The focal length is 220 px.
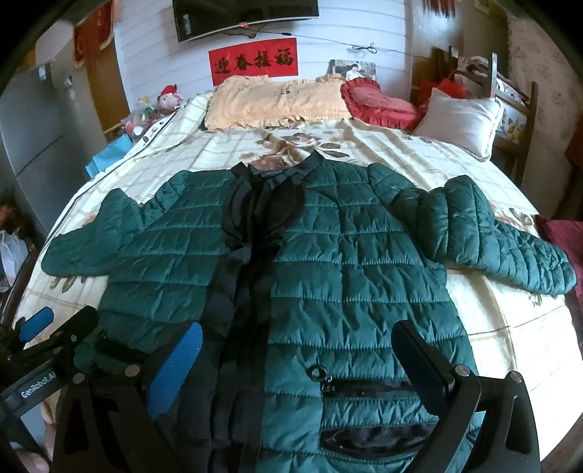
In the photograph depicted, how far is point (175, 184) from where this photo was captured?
36.7 cm

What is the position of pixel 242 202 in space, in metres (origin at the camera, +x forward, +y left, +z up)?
(0.319, 0.076, 0.082)

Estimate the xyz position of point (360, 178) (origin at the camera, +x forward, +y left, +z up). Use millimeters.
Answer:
(334, -108, 128)

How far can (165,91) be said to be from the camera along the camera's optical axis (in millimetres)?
885

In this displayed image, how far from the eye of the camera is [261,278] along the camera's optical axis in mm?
227

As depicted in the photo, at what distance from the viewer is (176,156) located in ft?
1.91

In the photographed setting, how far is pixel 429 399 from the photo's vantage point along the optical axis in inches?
2.46

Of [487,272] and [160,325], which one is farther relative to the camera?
[487,272]

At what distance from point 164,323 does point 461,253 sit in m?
0.33

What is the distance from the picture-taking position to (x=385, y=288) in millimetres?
215

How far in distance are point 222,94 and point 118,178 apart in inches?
25.28

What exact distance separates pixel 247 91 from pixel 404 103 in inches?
29.00

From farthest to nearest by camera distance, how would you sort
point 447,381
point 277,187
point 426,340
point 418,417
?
point 277,187 → point 426,340 → point 418,417 → point 447,381

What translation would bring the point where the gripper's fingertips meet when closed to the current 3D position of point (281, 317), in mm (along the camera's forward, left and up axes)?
(68, 12, -17)

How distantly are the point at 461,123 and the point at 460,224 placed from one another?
0.72 meters

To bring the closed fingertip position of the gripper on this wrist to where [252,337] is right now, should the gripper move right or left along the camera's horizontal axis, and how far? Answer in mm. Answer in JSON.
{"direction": "left", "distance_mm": 37}

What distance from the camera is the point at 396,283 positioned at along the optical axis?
21.6cm

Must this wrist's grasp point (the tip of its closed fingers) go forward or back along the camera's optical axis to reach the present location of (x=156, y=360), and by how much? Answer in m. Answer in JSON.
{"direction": "back", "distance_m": 0.060}

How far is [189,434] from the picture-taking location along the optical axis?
0.12 metres

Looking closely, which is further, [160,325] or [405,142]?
[405,142]

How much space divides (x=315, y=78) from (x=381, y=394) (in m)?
1.36

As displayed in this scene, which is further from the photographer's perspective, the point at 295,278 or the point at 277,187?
the point at 277,187

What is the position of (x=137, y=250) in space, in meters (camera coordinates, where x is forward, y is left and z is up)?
(0.269, 0.227, 0.012)

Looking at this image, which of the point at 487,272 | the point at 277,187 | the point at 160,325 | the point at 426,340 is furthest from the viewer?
the point at 277,187

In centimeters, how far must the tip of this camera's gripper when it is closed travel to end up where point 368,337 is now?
8.5

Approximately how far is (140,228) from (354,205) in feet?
1.09

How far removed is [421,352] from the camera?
7.6 centimetres
